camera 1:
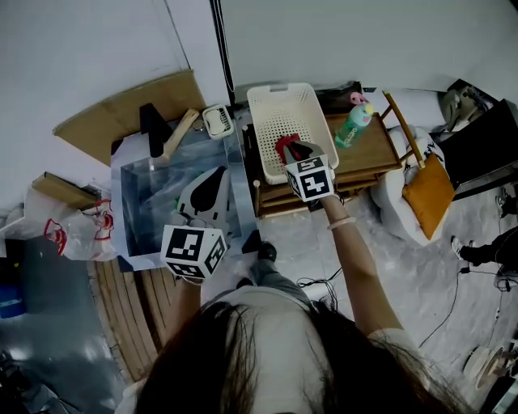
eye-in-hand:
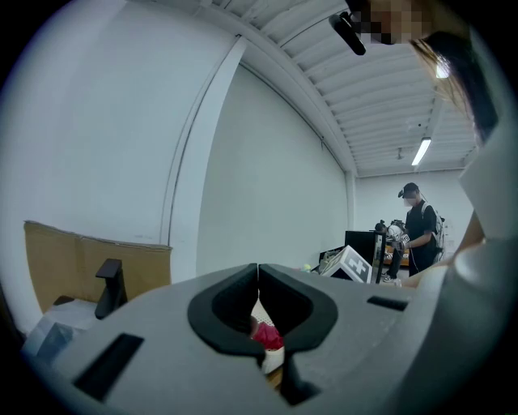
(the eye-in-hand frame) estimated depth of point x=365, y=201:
3448 mm
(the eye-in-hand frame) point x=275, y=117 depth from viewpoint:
1111 mm
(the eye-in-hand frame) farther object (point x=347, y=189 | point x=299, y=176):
point x=347, y=189
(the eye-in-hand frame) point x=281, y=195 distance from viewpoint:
1088 mm
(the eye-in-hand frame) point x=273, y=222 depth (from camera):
1003 mm
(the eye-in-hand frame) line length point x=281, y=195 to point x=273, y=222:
263 mm
